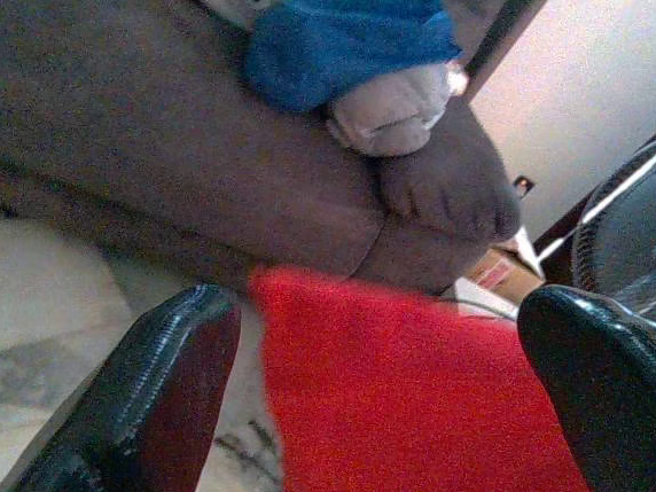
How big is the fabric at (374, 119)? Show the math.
Real size ~ 21.0 cm
Opposite edges: (330, 130), (446, 102)
Size in pixels = sqrt((446 - 330)**2 + (130 - 102)**2) = 119 px
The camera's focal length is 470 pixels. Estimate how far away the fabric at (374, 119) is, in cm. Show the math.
Depth = focal length * real size / size in pixels = 470 * 21.0 / 119 = 82.9 cm
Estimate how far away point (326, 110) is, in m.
0.834
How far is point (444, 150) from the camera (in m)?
0.811
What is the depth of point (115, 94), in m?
0.662
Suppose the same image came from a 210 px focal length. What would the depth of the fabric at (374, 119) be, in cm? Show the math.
Depth = focal length * real size / size in pixels = 210 * 21.0 / 119 = 37.1 cm
